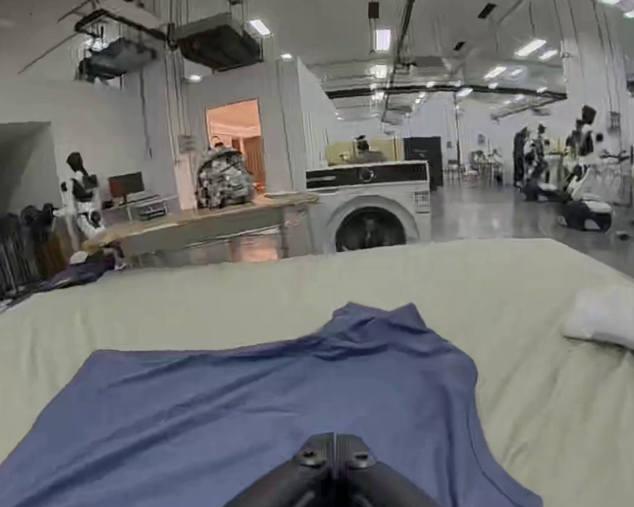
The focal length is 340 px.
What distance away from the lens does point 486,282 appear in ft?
2.326

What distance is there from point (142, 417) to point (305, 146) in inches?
238.31

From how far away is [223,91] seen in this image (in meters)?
5.885

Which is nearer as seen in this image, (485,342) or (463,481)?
(463,481)

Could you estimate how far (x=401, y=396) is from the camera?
395 mm

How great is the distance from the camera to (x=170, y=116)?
221.05 inches

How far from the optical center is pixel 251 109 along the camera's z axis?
5978mm

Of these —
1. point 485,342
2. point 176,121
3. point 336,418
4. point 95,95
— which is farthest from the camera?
point 176,121

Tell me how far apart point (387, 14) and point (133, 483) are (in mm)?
7943

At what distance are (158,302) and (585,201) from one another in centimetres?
414.9

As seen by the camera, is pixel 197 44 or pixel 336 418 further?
pixel 197 44

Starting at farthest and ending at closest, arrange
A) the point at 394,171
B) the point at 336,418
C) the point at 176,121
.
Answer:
1. the point at 176,121
2. the point at 394,171
3. the point at 336,418

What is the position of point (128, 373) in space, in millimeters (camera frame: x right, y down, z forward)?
(-332, 202, 510)

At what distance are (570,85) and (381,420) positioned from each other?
650.2 cm

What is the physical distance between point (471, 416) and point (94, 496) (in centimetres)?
45.2

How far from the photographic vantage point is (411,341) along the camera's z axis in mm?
501

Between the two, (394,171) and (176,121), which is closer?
(394,171)

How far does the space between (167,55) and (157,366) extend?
262.76 inches

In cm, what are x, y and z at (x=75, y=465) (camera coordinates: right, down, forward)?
(-31.4, 25.7, 30.1)

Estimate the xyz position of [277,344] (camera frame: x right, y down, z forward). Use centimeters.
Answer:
(-6.4, 14.7, 53.5)

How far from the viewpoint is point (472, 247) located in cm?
99.5

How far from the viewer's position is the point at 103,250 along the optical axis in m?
1.245

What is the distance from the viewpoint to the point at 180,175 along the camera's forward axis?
19.413 feet
